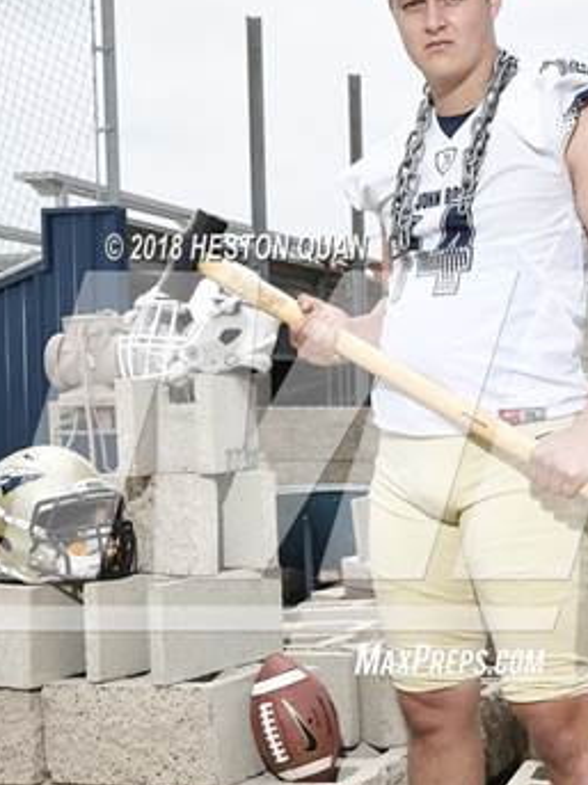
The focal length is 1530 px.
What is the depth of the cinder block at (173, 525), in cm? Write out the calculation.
Edges: (174, 474), (174, 577)
Actual size ≈ 32.9 cm
Apparent size = 577 - 474 = 103 px
Distance from the camera = focal length · actual size / apparent size = 1530 · 32.9 / 103 = 488.7 cm
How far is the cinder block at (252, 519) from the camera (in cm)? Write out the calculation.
Edges: (248, 469), (252, 571)
Actual size ≈ 33.6 cm
Apparent size = √((252 - 248)² + (571 - 469)²) = 102 px
Distance from the camera = focal length · actual size / apparent size = 1530 · 33.6 / 102 = 504.0 cm
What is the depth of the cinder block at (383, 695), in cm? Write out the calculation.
Edges: (368, 640), (386, 750)
Actual size ≈ 37.8 cm
Apparent size = √((386 - 368)² + (750 - 640)²) = 111 px
Distance from the camera = focal length · actual size / apparent size = 1530 · 37.8 / 111 = 521.0 cm
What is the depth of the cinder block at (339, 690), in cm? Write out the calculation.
Edges: (297, 647), (356, 746)
Actual size ≈ 38.3 cm
Apparent size = √((356 - 297)² + (746 - 647)²) = 115 px
Distance from the camera = focal length · actual size / apparent size = 1530 · 38.3 / 115 = 509.6 cm
